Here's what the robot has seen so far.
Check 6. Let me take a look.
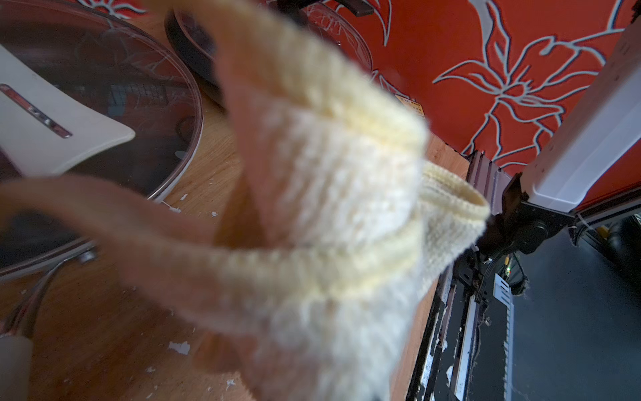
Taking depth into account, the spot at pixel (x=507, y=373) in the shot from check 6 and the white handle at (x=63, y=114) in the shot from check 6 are 21.5 inches apart.
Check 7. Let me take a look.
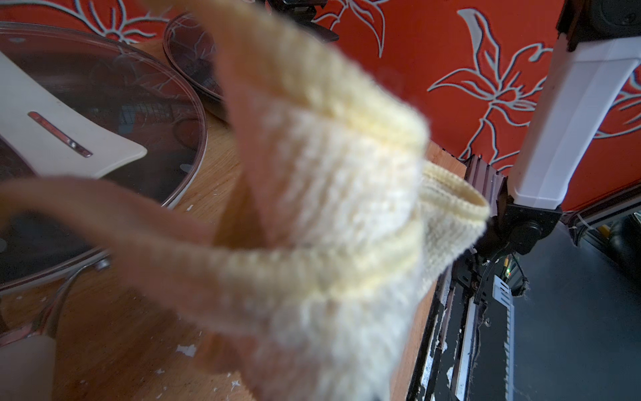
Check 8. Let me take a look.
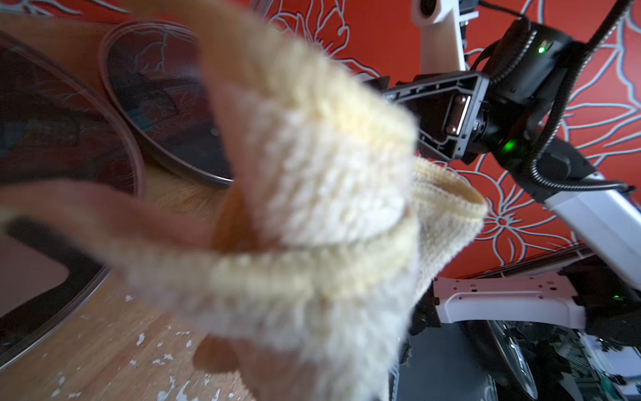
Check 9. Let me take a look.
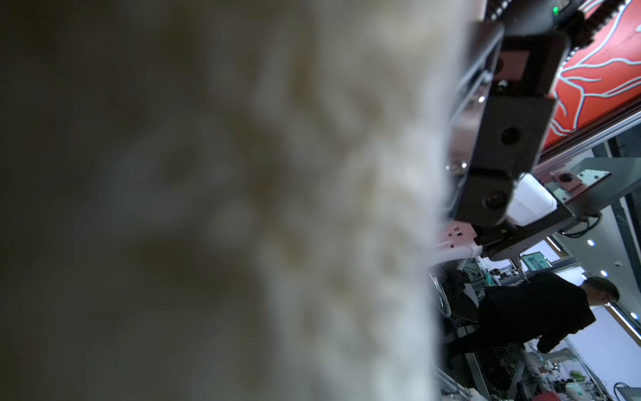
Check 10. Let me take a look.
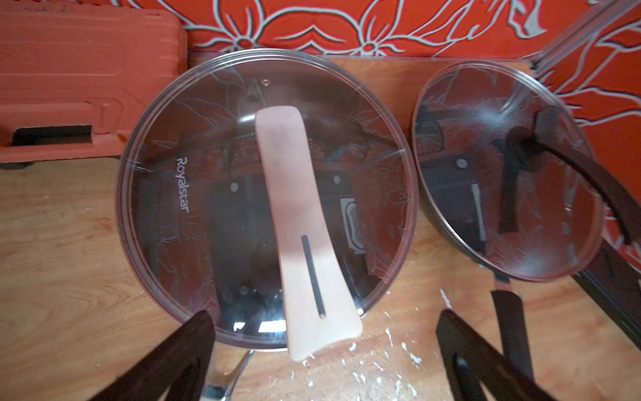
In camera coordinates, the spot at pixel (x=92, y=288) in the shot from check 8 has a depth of 7.1 inches.
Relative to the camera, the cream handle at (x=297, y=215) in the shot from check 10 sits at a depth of 7.0 inches.
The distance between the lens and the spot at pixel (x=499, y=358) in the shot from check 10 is 2.5 inches.
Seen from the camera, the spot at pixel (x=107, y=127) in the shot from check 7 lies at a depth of 11.3 inches.
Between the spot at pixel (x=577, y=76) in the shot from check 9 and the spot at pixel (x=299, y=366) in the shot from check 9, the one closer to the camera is the spot at pixel (x=299, y=366) in the shot from check 9.
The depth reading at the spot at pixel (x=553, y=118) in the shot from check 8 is 8.2 inches.
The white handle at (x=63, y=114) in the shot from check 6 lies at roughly 5.7 inches from the camera.
